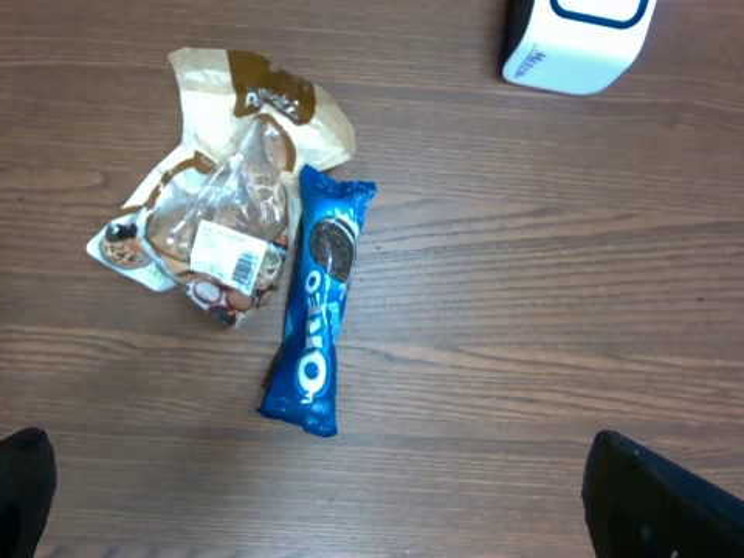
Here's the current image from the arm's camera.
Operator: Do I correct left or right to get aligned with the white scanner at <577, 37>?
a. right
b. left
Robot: a
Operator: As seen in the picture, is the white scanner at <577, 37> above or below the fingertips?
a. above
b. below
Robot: a
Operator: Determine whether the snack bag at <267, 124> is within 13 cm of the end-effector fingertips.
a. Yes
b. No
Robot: b
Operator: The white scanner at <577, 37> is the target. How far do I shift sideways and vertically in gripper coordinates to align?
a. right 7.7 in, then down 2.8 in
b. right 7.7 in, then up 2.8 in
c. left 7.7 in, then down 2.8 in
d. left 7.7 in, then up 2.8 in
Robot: b
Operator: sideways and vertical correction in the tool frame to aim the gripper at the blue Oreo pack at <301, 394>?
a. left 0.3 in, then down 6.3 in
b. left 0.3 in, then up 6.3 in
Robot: a
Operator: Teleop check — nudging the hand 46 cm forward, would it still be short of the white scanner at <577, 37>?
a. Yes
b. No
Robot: b
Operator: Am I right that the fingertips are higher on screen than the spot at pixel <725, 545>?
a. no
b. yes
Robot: b
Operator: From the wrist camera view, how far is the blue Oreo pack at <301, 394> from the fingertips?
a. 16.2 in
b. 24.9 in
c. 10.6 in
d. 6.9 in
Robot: c
